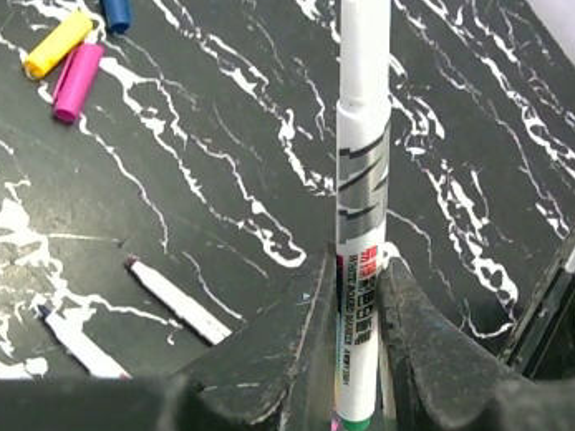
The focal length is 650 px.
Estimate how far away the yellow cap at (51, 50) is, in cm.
32.9
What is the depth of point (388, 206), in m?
0.416
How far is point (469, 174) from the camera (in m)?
0.474
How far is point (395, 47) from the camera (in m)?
0.478
